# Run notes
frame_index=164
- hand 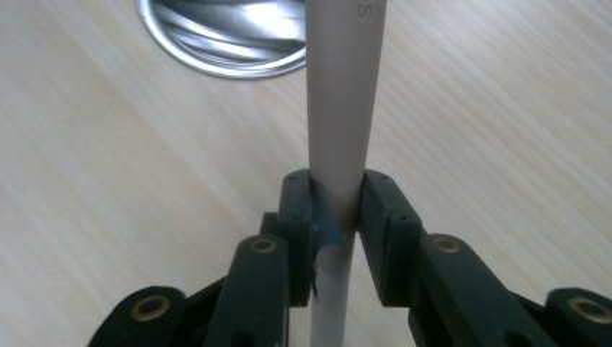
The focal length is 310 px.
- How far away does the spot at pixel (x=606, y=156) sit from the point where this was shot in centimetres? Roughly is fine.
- Roughly 22 cm from the viewpoint.
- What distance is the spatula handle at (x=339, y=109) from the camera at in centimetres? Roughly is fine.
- It's 8 cm away.
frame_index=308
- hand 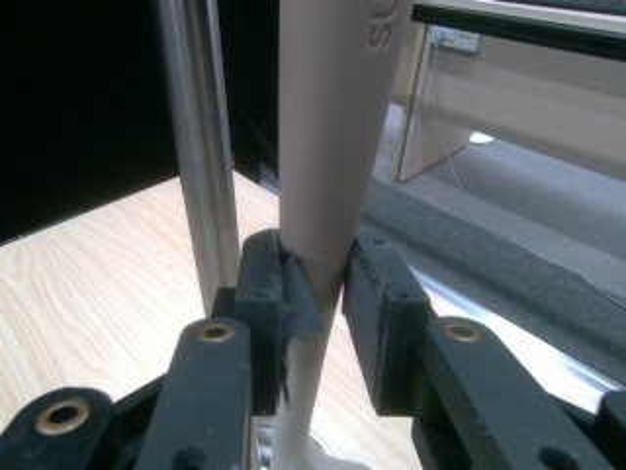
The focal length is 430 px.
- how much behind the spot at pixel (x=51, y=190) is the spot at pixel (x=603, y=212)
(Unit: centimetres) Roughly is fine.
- Roughly 118 cm farther from the camera.
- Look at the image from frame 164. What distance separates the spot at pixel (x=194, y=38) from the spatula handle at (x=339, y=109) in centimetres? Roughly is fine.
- Straight line: 17 cm.
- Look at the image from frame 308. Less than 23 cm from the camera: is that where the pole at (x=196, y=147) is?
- yep
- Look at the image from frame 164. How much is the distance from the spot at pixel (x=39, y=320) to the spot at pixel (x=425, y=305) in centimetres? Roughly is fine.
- 20 cm
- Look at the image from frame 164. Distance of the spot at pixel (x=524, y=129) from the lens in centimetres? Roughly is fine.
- 22 cm or so.
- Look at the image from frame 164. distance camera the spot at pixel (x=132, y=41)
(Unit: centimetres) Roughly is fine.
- 21 cm from the camera.
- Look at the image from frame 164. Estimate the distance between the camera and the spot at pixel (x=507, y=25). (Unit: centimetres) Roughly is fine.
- The camera is 23 cm from the spot at pixel (x=507, y=25).
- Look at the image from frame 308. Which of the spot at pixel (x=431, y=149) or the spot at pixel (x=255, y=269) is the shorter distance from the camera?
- The spot at pixel (x=255, y=269), by the look of it.
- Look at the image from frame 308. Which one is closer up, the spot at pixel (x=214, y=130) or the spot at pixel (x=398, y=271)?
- Closer: the spot at pixel (x=398, y=271)
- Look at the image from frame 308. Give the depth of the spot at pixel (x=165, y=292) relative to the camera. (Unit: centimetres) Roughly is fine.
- The depth is 48 cm.
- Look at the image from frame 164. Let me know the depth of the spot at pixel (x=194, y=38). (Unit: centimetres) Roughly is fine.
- That's 21 cm.
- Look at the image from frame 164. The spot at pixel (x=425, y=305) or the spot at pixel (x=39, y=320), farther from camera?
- The spot at pixel (x=39, y=320) is further.
